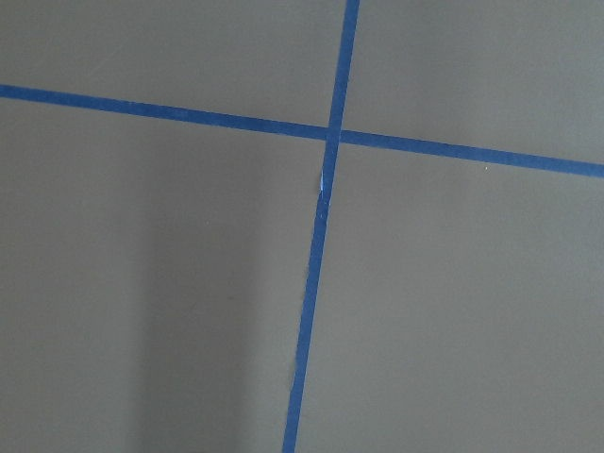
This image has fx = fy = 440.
Seen from the camera, the surface at (x=250, y=208) lies at a depth of 0.342 m.
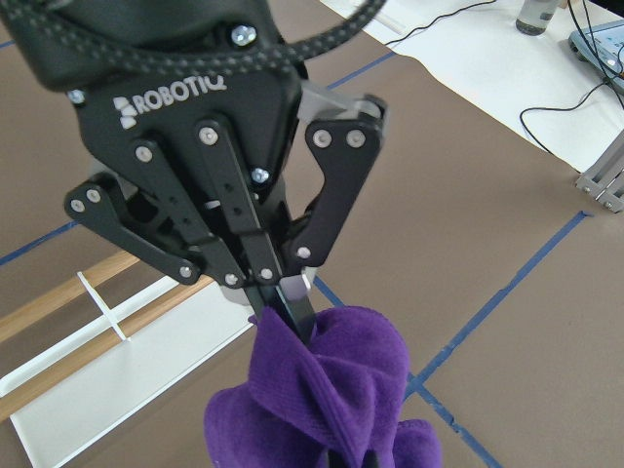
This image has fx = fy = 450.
Seen from the camera, the surface at (x=452, y=375) lies at a depth of 0.473 m.
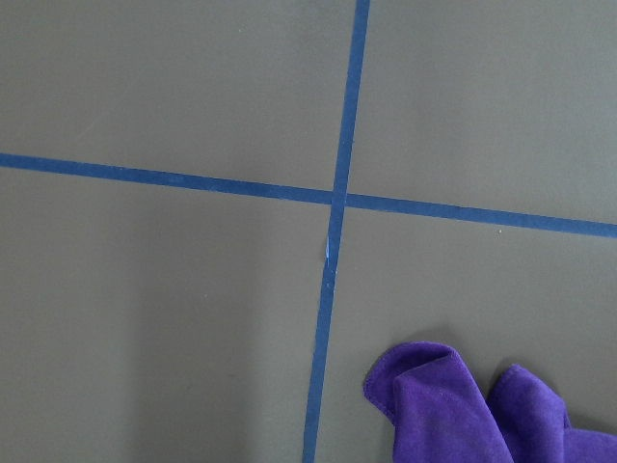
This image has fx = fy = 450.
Seen from the camera, the surface at (x=575, y=116) lies at a depth of 0.326 m.
